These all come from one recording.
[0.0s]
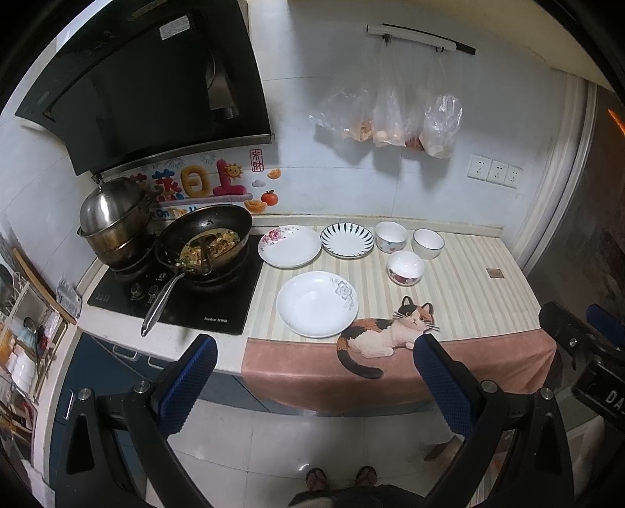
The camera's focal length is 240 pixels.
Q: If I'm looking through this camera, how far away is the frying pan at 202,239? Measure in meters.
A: 0.700
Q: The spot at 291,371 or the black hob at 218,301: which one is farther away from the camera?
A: black hob at 218,301
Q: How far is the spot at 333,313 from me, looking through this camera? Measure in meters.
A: 0.611
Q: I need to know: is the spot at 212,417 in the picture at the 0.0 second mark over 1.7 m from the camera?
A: no
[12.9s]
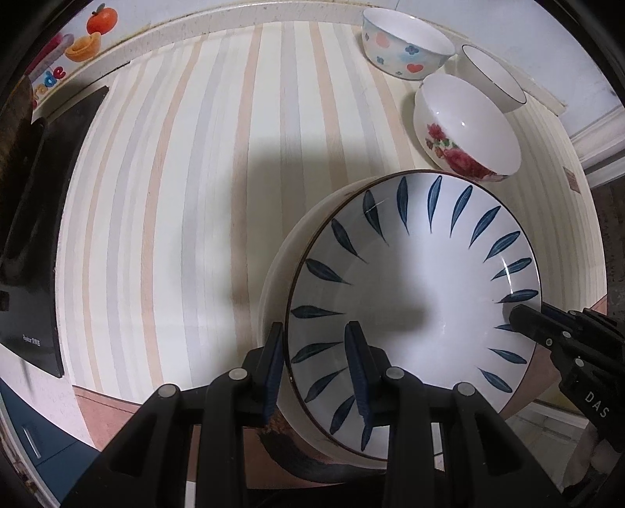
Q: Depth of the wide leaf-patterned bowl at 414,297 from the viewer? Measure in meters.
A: 0.160
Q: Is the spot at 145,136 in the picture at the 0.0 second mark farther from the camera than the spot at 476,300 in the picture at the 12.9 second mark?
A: yes
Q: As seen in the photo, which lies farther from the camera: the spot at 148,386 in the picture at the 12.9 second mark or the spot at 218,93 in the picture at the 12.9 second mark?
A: spot at 218,93 in the picture at the 12.9 second mark
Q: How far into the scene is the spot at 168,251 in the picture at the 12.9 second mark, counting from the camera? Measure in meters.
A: 0.172
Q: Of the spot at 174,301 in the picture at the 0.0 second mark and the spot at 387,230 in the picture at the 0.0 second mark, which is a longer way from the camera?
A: spot at 387,230 in the picture at the 0.0 second mark
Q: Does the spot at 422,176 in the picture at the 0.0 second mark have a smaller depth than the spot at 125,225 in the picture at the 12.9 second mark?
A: no
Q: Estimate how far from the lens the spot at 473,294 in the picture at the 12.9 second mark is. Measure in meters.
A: 0.158
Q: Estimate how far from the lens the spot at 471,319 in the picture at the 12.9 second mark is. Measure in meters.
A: 0.157
